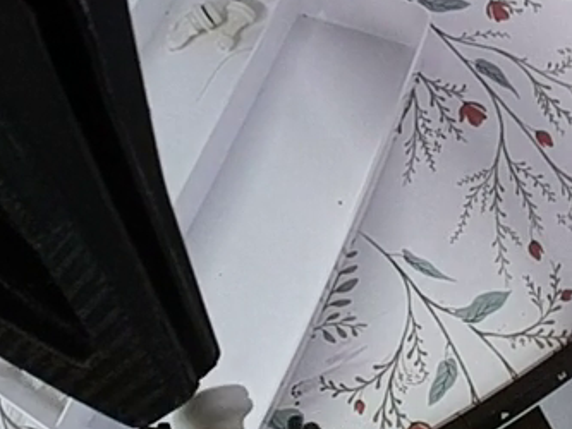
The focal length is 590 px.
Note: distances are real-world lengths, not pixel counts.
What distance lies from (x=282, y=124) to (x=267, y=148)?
16mm

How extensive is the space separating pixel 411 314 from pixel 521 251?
0.064 metres

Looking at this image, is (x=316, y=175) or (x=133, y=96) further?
(x=316, y=175)

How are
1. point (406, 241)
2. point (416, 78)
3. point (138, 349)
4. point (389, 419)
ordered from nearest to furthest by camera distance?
1. point (138, 349)
2. point (389, 419)
3. point (406, 241)
4. point (416, 78)

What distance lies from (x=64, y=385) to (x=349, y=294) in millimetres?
200

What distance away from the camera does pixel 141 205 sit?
0.096 m

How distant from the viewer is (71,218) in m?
0.077

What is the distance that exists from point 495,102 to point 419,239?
8.9 cm

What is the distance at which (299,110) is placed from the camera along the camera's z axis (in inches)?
12.22

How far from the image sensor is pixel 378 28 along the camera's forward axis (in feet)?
1.029

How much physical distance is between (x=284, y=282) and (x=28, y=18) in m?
0.216

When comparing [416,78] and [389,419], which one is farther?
[416,78]

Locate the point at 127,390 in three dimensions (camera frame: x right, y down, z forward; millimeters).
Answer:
(-25, 29, 89)

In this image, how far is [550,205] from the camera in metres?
0.282

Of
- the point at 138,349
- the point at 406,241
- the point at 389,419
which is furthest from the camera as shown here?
the point at 406,241

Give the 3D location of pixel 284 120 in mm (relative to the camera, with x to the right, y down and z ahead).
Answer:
(-1, -50, 310)

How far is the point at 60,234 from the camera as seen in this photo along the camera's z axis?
7.7 cm

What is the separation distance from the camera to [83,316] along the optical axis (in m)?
0.083

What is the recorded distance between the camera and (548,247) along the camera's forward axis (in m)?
0.275

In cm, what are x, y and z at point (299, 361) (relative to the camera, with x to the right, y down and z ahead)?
(0.7, 6.9, 27.1)

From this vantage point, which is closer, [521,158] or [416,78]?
[521,158]

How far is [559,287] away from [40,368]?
0.819ft

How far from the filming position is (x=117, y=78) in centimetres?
9.7
